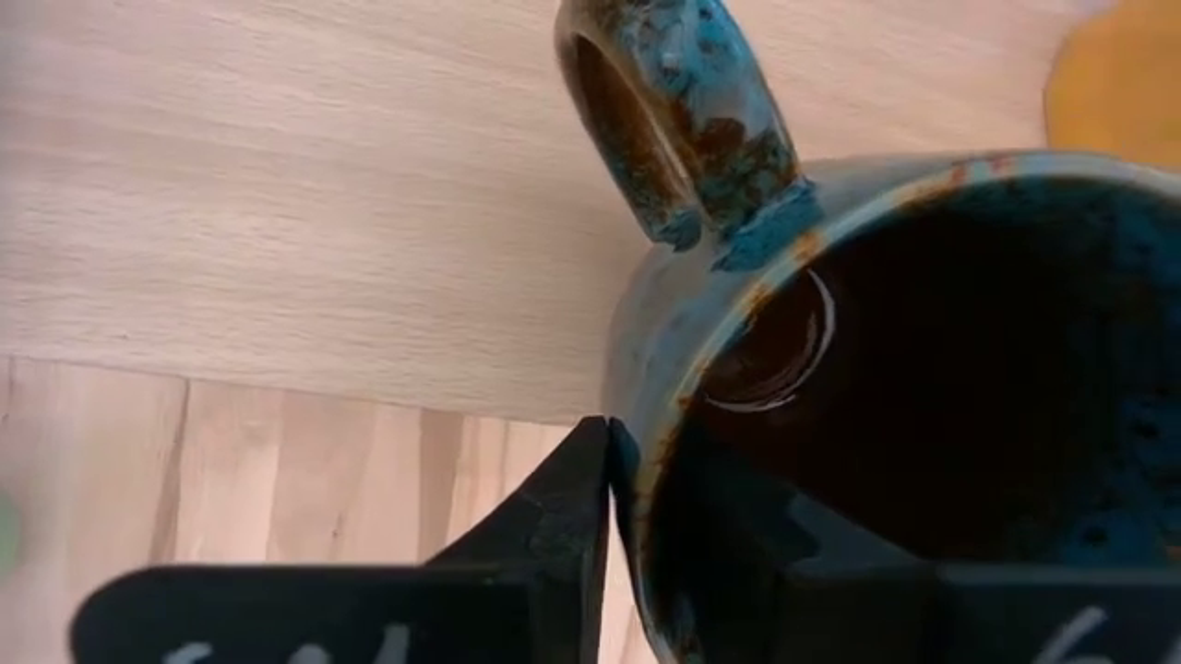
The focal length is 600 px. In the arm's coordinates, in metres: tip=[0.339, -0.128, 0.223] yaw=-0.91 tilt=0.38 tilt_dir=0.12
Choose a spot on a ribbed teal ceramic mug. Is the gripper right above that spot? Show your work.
Ribbed teal ceramic mug: pixel (895, 323)
Spot straight below the gripper: (565, 381)
Offset right in the picture ≈ 0.069 m
Offset up in the picture ≈ 0.020 m
Picture right, in the arm's axes = (cos(yaw), sin(yaw)) = (cos(-0.91), sin(-0.91)) = (0.614, -0.790)
Picture up, in the arm's axes = (-sin(yaw), cos(yaw)) = (0.790, 0.614)
Move = offset right × picture right + offset up × picture up = 0.069 × (0.614, -0.790) + 0.020 × (0.790, 0.614) = (0.058, -0.042) m
Goal = tip + move = (0.339, -0.128) + (0.058, -0.042) = (0.397, -0.170) m
Length of the move = √(0.058² + (-0.042)²) = 0.072 m
Lined up (within 0.02 m)? 0.072 ≥ 0.02, so no
